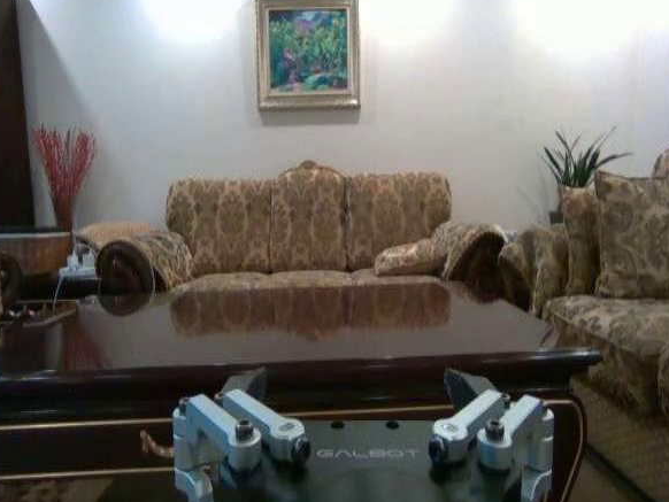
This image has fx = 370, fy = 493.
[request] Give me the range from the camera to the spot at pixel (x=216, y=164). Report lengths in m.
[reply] 2.895 m.
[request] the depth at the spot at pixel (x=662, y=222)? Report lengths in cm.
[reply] 149.0 cm.
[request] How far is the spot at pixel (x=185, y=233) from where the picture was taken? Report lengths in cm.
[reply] 259.1 cm.
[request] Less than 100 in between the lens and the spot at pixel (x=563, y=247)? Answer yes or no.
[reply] Yes.
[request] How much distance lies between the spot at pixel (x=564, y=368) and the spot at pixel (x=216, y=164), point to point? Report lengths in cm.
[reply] 257.7 cm.
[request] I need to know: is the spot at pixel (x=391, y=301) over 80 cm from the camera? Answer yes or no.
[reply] Yes.
